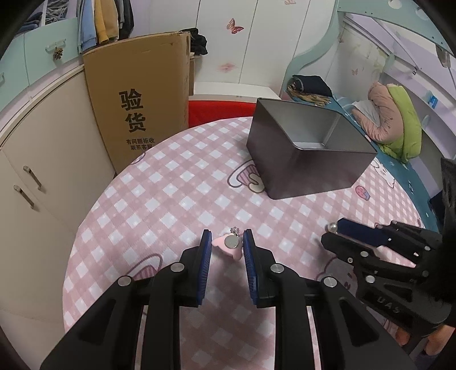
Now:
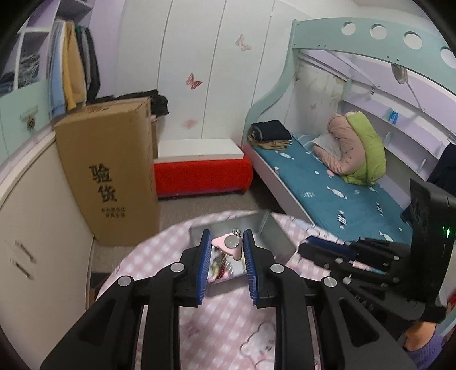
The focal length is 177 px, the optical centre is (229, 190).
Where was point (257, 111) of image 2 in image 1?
[298, 64]
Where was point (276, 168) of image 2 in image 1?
hidden
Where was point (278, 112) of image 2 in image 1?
[320, 70]
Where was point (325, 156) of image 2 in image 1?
[363, 120]
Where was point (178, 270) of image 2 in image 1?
on the gripper
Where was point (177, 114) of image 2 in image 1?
[215, 57]
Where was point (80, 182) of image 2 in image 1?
[107, 110]
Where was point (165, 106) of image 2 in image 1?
[204, 46]
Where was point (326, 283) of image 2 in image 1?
on the gripper
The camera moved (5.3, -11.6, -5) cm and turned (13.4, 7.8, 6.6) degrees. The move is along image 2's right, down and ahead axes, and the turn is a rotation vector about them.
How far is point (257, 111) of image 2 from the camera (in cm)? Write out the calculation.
Match in image 1: (298, 64)
Lens distortion: too large to triangulate
Depth by eye ≈ 146.0 cm
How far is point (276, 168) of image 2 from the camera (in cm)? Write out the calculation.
Match in image 1: hidden, so can't triangulate
Depth by eye ≈ 119.4 cm
